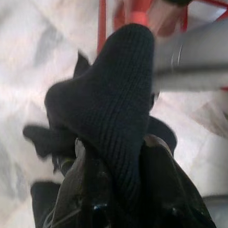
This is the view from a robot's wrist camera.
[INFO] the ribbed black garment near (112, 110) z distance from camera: 6.7 centimetres.
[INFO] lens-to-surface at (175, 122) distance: 94.5 centimetres.
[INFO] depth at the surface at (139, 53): 7.5 centimetres.
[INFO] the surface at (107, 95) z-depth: 7.0 centimetres.
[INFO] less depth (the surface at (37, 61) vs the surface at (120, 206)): The surface at (120, 206).
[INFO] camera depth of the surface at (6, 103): 77.4 centimetres.
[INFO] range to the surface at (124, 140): 6.3 centimetres.
